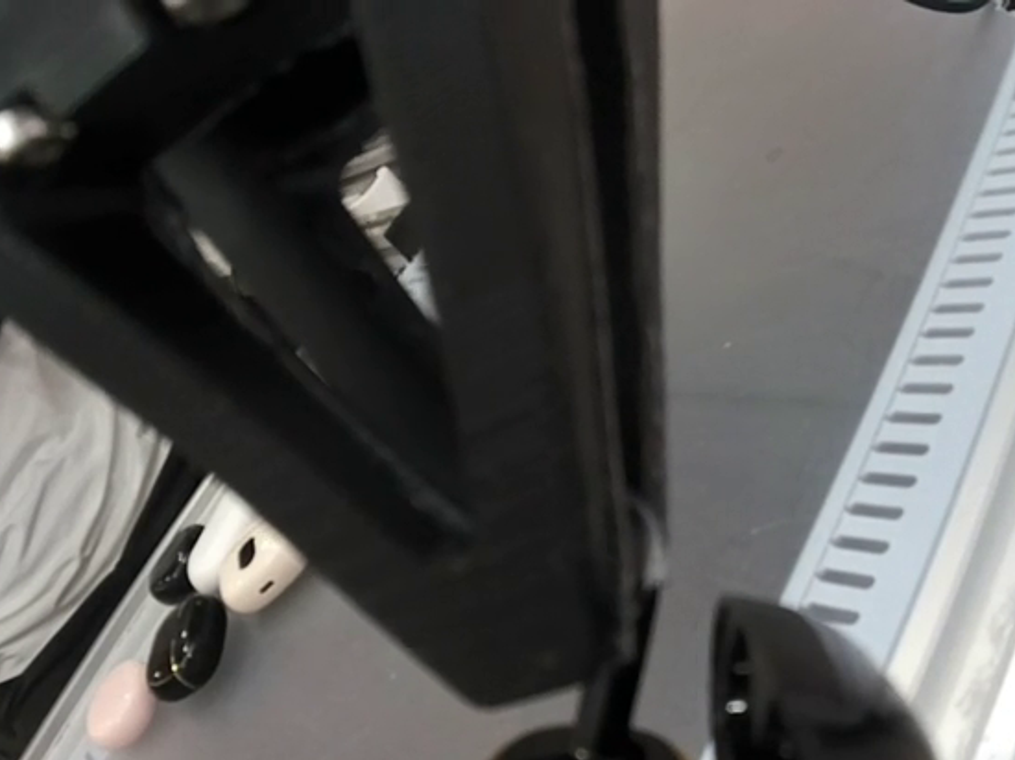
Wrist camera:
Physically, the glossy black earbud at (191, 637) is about 52 mm in length.
